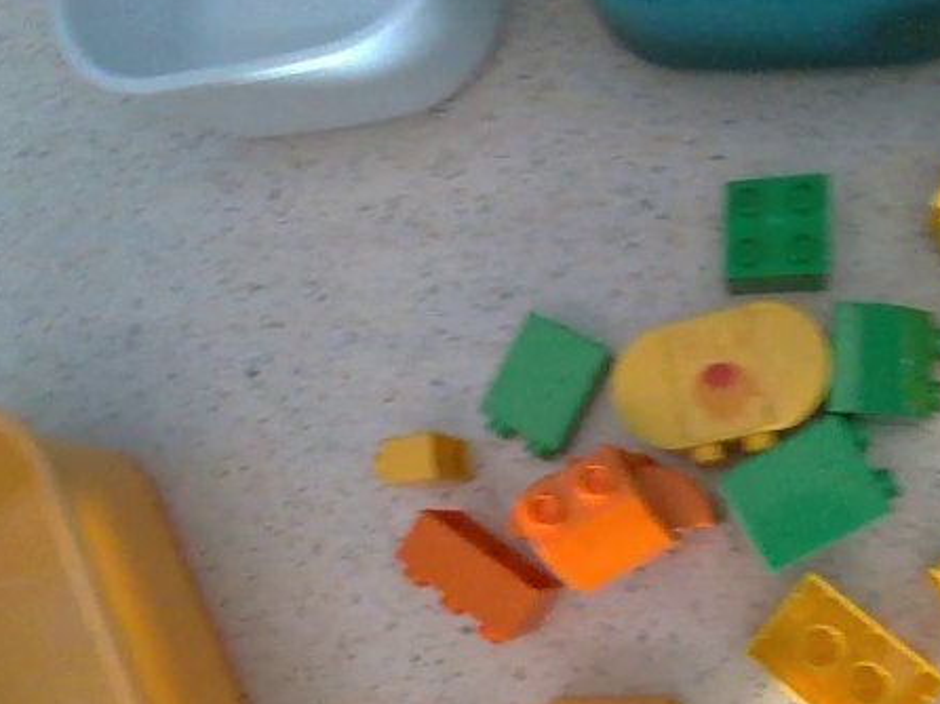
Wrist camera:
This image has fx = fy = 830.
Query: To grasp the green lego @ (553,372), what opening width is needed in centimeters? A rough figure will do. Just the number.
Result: 3
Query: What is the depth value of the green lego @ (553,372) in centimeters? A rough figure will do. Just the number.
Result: 28
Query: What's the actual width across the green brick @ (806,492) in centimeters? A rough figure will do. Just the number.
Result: 4
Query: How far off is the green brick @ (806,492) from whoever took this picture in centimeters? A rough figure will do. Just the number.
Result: 23
